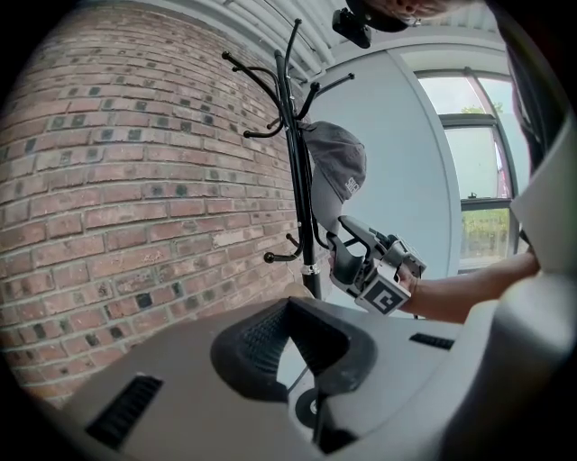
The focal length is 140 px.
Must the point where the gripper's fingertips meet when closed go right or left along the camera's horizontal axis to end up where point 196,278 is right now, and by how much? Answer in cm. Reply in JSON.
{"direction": "left", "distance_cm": 28.9}

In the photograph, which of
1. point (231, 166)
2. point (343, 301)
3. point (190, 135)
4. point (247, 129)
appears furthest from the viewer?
point (343, 301)

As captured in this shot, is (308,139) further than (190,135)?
No

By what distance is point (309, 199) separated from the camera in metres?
0.308

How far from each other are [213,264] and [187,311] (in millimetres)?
171

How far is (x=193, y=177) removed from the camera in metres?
0.371

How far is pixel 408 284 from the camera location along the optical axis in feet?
0.535

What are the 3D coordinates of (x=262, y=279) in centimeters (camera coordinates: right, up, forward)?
(-11.1, -21.7, 58.4)

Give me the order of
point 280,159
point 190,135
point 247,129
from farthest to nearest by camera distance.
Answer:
point 280,159, point 247,129, point 190,135

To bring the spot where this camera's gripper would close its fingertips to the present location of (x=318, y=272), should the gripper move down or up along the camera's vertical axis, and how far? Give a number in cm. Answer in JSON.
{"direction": "down", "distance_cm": 5.7}

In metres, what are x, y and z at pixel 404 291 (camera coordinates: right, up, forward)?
(0.146, -0.076, 0.132)

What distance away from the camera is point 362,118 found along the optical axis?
0.896m

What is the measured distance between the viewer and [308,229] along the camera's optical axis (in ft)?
1.061

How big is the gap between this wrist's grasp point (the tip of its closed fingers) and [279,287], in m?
0.604

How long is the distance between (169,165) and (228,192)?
218 mm

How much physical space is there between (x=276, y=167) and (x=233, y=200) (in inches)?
13.41

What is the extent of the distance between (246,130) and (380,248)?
2.313ft

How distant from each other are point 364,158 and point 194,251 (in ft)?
1.664

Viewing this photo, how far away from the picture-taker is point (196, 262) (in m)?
0.373

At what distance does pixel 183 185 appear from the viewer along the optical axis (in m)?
0.347

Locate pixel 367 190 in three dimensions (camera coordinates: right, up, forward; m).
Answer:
(0.657, 0.337, 1.012)

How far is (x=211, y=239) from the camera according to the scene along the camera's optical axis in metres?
0.418

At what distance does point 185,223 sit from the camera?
352mm

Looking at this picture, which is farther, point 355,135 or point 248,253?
point 355,135

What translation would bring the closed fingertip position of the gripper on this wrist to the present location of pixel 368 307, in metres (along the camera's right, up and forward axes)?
(0.114, -0.062, 0.063)

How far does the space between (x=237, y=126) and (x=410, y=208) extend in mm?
1249

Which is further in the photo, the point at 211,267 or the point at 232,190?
the point at 232,190
